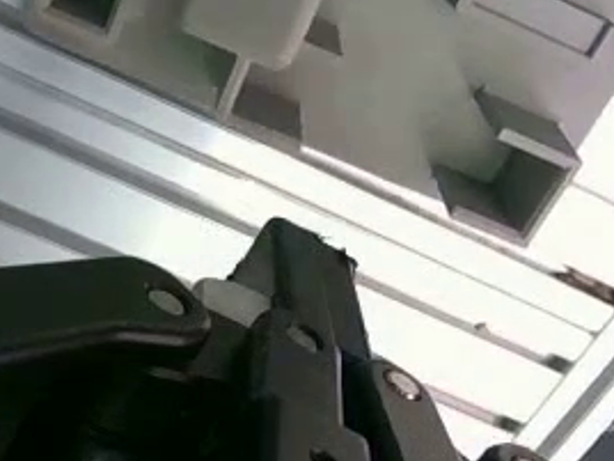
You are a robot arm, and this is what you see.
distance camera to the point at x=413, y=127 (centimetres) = 36.2
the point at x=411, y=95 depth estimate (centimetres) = 35.6
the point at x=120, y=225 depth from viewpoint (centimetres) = 38.3
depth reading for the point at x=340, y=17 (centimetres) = 34.1
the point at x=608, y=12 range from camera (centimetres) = 34.4
